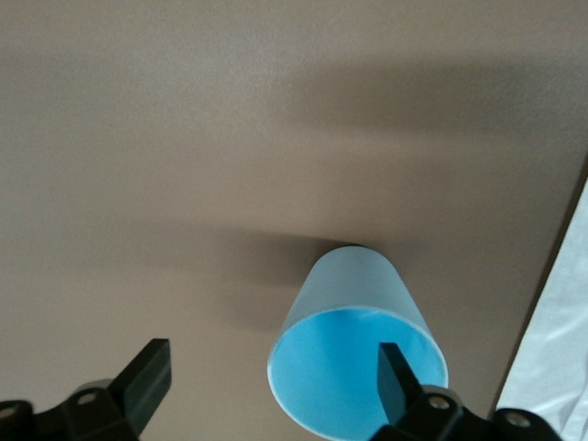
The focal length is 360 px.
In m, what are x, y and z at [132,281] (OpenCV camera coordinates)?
(-0.115, 0.040, 0.248)

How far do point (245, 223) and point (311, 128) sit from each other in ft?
0.232

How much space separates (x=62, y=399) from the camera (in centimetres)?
30.0

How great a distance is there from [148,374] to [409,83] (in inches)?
6.98

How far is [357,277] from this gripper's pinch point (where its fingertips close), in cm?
5.4

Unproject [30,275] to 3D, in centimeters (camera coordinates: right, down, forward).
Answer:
(-19.4, 3.7, 25.7)

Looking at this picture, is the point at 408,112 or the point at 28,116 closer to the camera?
the point at 408,112

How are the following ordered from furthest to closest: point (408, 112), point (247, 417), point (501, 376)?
1. point (247, 417)
2. point (501, 376)
3. point (408, 112)

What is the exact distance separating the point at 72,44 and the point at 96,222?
106mm

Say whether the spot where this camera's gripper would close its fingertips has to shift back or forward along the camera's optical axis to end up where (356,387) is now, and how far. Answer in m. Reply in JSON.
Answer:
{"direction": "forward", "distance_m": 0.021}

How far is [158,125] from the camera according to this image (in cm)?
20.6

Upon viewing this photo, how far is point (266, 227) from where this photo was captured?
8.67 inches

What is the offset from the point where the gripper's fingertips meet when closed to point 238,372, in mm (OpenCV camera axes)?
(-33, 48, 100)

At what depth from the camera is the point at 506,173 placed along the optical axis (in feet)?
0.627

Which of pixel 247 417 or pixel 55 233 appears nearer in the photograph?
pixel 55 233

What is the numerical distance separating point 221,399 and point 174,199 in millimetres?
162

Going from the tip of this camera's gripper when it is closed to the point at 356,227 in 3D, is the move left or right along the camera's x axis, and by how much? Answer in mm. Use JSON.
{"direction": "right", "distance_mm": 46}

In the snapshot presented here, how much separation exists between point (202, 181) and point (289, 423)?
0.198m

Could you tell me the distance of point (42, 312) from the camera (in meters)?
0.269

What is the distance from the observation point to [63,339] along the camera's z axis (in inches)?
10.85

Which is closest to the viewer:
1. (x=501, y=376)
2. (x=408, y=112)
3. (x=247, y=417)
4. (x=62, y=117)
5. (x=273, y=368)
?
(x=273, y=368)

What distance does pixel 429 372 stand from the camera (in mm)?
160

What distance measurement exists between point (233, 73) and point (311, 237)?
4.05 inches

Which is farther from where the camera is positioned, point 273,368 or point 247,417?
point 247,417

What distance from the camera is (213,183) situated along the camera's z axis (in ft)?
0.704

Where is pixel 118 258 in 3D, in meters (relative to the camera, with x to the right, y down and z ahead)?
(-0.122, 0.023, 0.243)

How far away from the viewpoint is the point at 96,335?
270mm
